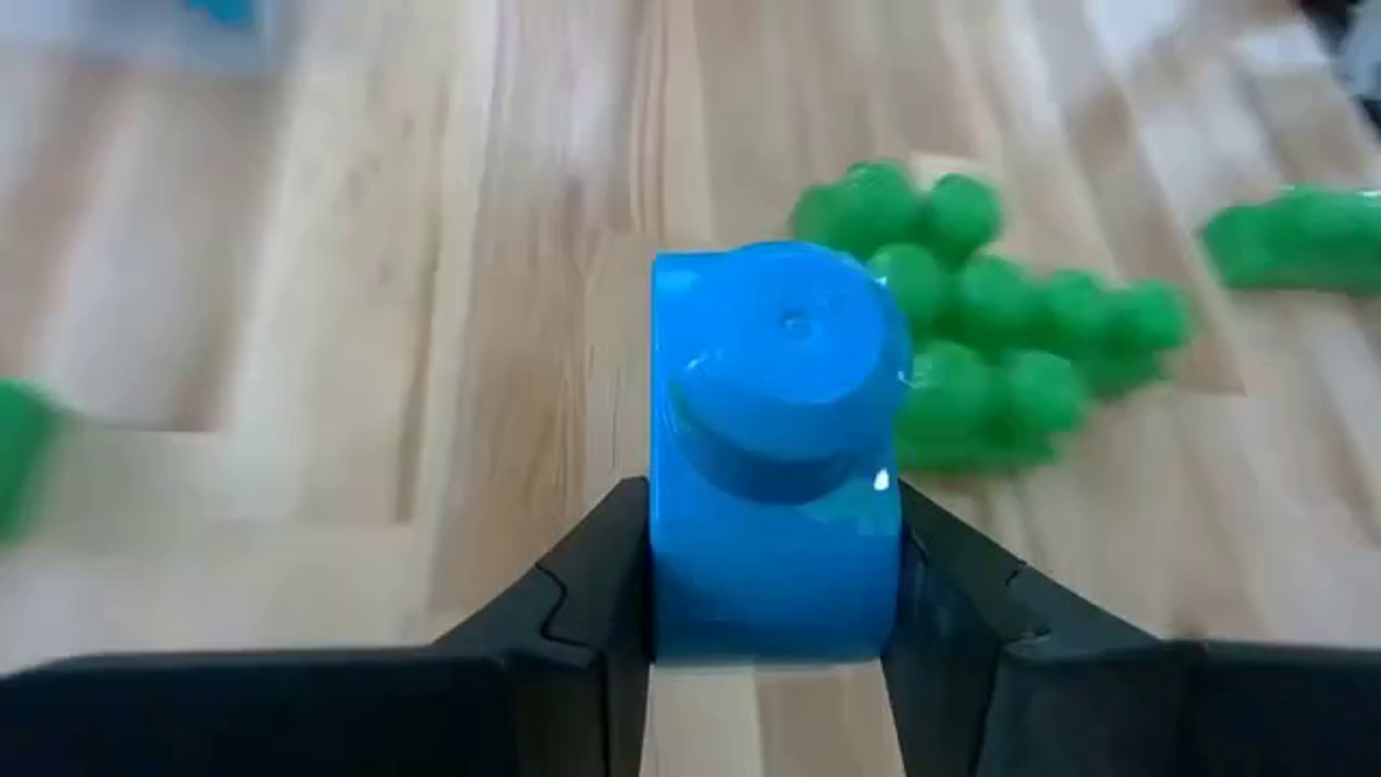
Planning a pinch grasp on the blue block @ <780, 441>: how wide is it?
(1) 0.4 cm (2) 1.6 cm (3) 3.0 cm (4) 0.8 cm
(3) 3.0 cm
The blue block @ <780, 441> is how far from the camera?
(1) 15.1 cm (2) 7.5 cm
(2) 7.5 cm
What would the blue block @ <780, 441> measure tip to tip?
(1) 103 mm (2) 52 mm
(2) 52 mm
